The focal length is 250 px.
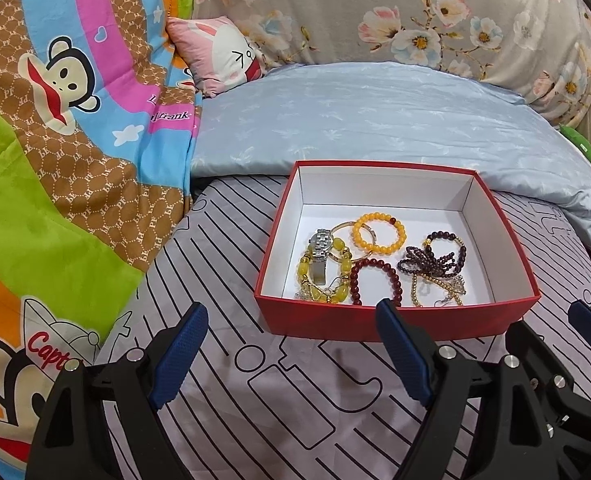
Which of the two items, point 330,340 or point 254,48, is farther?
point 254,48

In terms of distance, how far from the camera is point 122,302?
242 millimetres

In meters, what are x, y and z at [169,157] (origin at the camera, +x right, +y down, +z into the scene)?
(-0.210, -0.137, 0.365)

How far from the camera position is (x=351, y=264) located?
0.795 feet

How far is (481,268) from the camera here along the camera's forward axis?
0.723ft

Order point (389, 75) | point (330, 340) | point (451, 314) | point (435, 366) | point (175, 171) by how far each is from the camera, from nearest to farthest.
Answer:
point (435, 366)
point (451, 314)
point (330, 340)
point (175, 171)
point (389, 75)

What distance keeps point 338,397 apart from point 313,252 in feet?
0.450

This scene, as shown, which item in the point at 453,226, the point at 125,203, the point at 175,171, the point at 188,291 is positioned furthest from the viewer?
the point at 175,171

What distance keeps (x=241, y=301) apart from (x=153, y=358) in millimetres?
162

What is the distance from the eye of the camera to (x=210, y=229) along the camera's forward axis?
0.306 metres

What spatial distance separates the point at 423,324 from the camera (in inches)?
6.08

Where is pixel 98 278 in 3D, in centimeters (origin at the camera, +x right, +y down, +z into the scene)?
(-23.7, 4.8, 23.1)

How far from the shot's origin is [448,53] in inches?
26.55

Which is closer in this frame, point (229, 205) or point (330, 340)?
point (330, 340)

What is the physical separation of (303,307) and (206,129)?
1.498 feet

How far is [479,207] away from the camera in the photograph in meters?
0.236

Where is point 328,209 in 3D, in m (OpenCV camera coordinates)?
(0.042, -0.038, 0.312)

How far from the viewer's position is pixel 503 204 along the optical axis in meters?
0.283

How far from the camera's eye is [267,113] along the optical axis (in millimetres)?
487

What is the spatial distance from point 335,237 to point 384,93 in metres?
0.527

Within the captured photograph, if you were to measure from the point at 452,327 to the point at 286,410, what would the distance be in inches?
5.58

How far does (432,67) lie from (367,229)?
100.8 centimetres

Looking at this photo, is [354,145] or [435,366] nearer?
[435,366]
